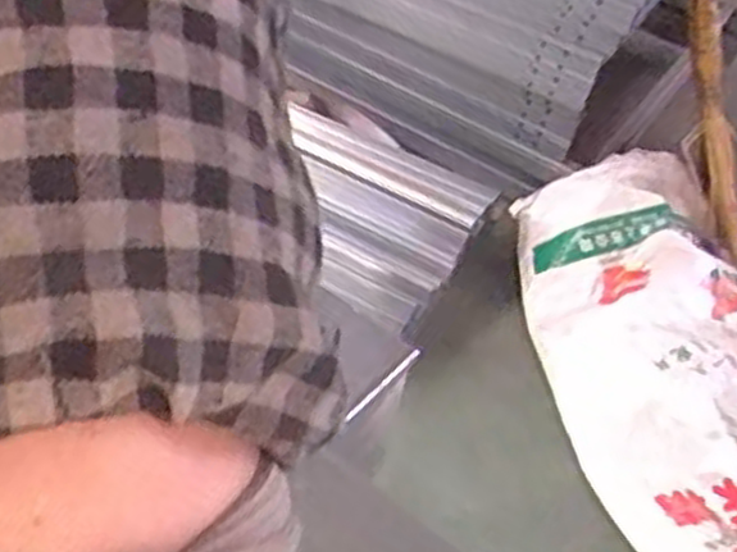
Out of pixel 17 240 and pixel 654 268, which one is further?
pixel 654 268

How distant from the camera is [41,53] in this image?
10.8 centimetres

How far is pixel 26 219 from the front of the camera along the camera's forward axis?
3.98 inches

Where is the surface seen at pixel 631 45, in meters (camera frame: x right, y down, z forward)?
(0.567, -0.504, 2.163)

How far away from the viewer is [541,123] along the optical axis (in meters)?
1.62

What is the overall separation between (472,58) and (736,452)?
716 millimetres

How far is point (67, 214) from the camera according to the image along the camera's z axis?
0.338ft

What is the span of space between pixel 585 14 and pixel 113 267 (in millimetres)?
1421

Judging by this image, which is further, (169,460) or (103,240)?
(169,460)

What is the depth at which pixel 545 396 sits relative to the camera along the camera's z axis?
1.48 metres

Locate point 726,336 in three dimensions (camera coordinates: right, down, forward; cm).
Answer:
(53.0, 9.2, 148.6)

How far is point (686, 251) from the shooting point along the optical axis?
1523mm

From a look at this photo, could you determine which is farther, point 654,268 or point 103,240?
point 654,268

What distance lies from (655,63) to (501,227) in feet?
2.20

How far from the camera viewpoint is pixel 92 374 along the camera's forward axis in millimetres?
104

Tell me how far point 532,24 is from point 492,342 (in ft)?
1.61

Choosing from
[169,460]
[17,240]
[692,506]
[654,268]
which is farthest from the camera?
[654,268]

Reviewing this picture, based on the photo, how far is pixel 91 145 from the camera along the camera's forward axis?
10.6 cm

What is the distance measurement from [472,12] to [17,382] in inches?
58.81

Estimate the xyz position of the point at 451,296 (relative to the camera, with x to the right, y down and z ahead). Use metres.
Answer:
(0.128, 0.033, 1.518)

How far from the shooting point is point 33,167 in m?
0.10

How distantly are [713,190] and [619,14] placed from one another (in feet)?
1.17

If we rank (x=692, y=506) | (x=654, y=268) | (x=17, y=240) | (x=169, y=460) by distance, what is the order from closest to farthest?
(x=17, y=240), (x=169, y=460), (x=692, y=506), (x=654, y=268)
